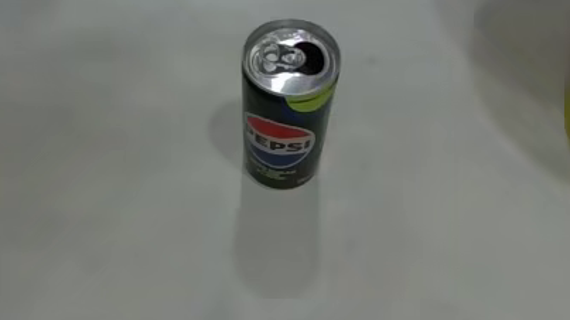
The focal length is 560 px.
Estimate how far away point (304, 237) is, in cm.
35.2
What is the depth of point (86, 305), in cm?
32.7
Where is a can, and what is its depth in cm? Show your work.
Pixel: (287, 81)
Edge pixels: (243, 104), (330, 104)
Size in the image = 330 - 243 = 87 px
Physical size ~ 4.6 cm
Distance from the camera = focal length * physical size / size in the image = 560 * 4.6 / 87 = 29.6 cm
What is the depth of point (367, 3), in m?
0.44
